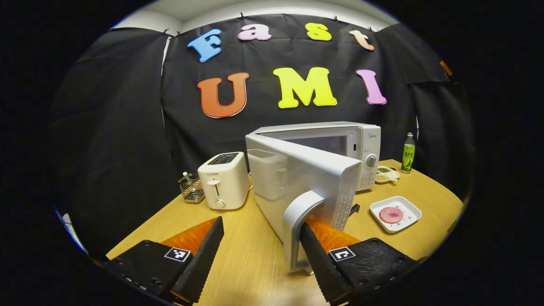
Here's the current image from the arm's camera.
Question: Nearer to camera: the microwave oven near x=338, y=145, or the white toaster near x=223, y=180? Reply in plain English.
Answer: Of the microwave oven near x=338, y=145 and the white toaster near x=223, y=180, nearest the camera position is the white toaster.

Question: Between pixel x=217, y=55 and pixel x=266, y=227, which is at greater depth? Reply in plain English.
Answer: Between pixel x=266, y=227 and pixel x=217, y=55, the one that lies farther from the camera is pixel x=217, y=55.

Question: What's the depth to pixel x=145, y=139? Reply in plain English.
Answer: The depth of pixel x=145, y=139 is 53.4 centimeters.

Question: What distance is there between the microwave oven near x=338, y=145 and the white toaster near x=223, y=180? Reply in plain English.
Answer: As the crow flies, the microwave oven near x=338, y=145 to the white toaster near x=223, y=180 is 37.0 centimeters.

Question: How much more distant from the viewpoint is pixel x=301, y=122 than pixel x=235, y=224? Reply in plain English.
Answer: From the camera, pixel x=301, y=122 is more distant than pixel x=235, y=224 by 41.7 centimeters.

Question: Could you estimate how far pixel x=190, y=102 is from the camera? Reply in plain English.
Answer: The distance between the camera and pixel x=190, y=102 comes out to 66.0 centimeters.

